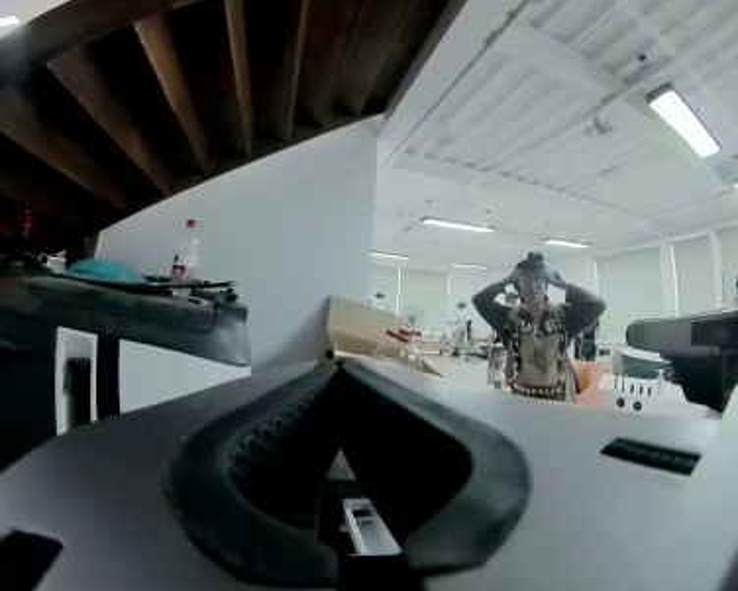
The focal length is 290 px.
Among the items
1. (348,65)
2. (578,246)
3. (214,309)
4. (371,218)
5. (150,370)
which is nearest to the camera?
(150,370)

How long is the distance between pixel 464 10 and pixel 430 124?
1.336m

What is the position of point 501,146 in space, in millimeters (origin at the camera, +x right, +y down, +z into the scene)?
(1314, -1364, 2485)

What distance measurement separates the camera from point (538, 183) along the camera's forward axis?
128.67 inches

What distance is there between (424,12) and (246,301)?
1.897 metres

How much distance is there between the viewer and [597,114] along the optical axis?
4.838 ft

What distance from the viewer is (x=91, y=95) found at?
562mm

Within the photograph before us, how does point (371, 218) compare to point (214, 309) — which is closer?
point (214, 309)

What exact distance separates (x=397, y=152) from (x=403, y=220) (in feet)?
7.905

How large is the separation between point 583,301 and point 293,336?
5.351 feet

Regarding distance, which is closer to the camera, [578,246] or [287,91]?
[287,91]

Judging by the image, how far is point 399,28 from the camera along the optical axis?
3.365ft

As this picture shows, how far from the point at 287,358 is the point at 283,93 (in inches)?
59.40

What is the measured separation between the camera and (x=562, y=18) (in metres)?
0.999

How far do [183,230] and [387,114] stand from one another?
1579mm

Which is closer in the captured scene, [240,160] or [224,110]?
[224,110]

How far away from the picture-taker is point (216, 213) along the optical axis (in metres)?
1.589

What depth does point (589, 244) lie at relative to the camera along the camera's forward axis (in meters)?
5.248

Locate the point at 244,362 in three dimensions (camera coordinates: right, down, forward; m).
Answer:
(-0.255, 0.147, 0.599)

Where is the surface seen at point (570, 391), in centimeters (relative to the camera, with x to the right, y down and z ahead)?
(105.8, 55.4, 147.1)

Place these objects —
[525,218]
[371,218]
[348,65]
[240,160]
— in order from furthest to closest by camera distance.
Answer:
[525,218] → [371,218] → [240,160] → [348,65]

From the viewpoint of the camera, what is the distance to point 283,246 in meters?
1.765

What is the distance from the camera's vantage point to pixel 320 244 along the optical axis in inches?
73.14
